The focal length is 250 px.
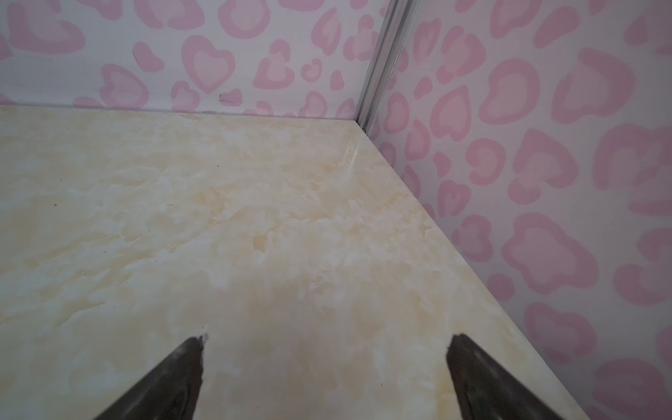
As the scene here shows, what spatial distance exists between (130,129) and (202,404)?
1.037ft

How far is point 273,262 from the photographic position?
0.807ft

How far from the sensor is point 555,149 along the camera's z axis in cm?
28.6

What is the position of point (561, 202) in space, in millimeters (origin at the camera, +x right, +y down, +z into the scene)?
(246, -8, 287)

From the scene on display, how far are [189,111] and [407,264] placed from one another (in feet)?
1.317

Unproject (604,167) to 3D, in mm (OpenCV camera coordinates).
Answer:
(260, -38, 254)

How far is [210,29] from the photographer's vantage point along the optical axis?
13.65 inches

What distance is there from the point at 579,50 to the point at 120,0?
513mm

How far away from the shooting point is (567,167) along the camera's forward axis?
27.9 cm

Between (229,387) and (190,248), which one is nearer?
(229,387)

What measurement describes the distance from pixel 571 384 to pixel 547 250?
139mm

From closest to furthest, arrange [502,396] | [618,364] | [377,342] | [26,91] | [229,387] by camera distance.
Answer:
[502,396], [229,387], [377,342], [618,364], [26,91]

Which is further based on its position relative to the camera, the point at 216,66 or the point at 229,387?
the point at 216,66

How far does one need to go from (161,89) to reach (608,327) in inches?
24.20

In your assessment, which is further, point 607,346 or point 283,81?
point 283,81

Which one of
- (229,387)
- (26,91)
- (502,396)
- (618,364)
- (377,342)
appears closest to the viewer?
(502,396)

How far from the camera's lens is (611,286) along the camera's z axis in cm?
25.9

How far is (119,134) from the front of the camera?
11.87 inches

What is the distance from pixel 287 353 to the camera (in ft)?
0.645

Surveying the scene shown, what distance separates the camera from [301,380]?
0.188 m

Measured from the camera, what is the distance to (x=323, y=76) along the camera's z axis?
46.0cm

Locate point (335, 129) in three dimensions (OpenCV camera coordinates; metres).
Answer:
(-0.003, -0.137, 0.459)

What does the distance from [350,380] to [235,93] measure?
42.0 cm
